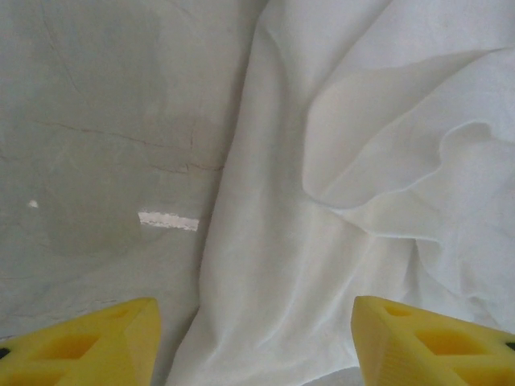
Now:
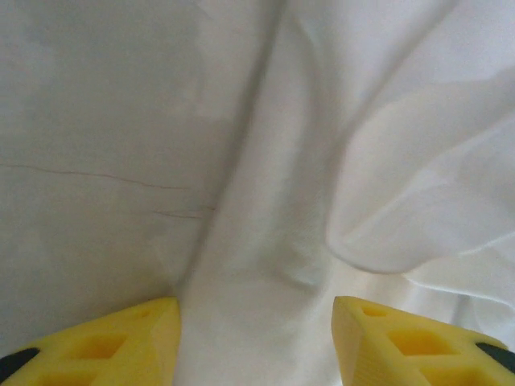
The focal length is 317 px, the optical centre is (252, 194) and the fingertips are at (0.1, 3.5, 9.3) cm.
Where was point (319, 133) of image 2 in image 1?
[286, 108]
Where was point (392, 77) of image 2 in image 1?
[336, 68]
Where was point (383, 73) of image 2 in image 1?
[329, 65]
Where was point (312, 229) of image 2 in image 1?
[290, 181]
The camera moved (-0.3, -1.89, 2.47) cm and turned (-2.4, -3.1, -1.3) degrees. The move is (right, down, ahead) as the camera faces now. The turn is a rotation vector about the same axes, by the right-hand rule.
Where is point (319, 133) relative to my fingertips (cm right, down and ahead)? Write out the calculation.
Same point in image 1: (286, 108)
Lens distortion: small
With the camera's turn undone = (286, 108) rotated by (2.4, 3.1, 1.3) degrees = (306, 94)
Shift in y = 94 - 133 = -39 px
Pixels from centre = 94 - 194 = -100 px
Depth = (focal length * move down - pixels from centre * move ahead) / shift = (317 * (-1.89) - (-100) * 2.47) / (-39) = (-599.13 - (-247)) / (-39) = -352.13 / (-39) = 9.0 cm
Right of the camera = (x - centre x) * depth / focal length = (319 - 252) * 9.0 / 317 = 1.9 cm
Down from the camera = (y - centre y) * depth / focal length = (133 - 194) * 9.0 / 317 = -1.7 cm
Offset = (right, down, depth) - fingertips = (1.9, -1.7, 9.0) - (0.1, 3.5, 9.3) = (1.8, -5.2, -0.3) cm
Between the fingers? no
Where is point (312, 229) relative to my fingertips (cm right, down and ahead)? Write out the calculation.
Same point in image 1: (290, 181)
Lens distortion: small
With the camera's turn undone = (290, 181) rotated by (2.4, 3.1, 1.3) degrees = (308, 169)
Shift in y = 169 - 229 = -60 px
Pixels from centre = 169 - 194 = -25 px
Depth = (focal length * move down - pixels from centre * move ahead) / shift = (317 * (-1.89) - (-25) * 2.47) / (-60) = (-599.13 - (-61.75)) / (-60) = -537.38 / (-60) = 9.0 cm
Right of the camera = (x - centre x) * depth / focal length = (312 - 252) * 9.0 / 317 = 1.7 cm
Down from the camera = (y - centre y) * depth / focal length = (229 - 194) * 9.0 / 317 = 1.0 cm
Offset = (right, down, depth) - fingertips = (1.7, 1.0, 9.0) - (0.1, 3.5, 9.3) = (1.6, -2.5, -0.3) cm
Between the fingers? no
